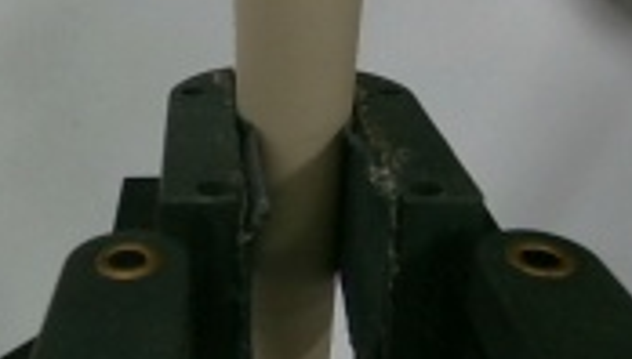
1. How far off is the surface at (x=194, y=27) from whoever took this picture? I need it in mm.
~271 millimetres
2. Looking at this photo, what's the depth of the surface at (x=365, y=284)? I need it in mm.
~89 millimetres
3. the camera and the surface at (x=125, y=161) less than 390 millimetres apart? Yes or no?
yes
